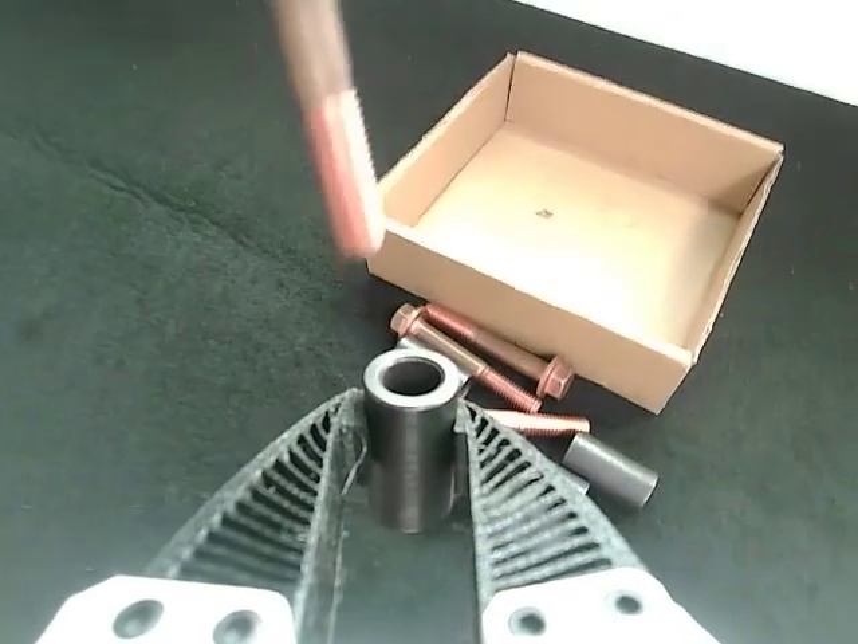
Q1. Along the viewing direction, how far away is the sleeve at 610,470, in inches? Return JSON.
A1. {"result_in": 8.9}

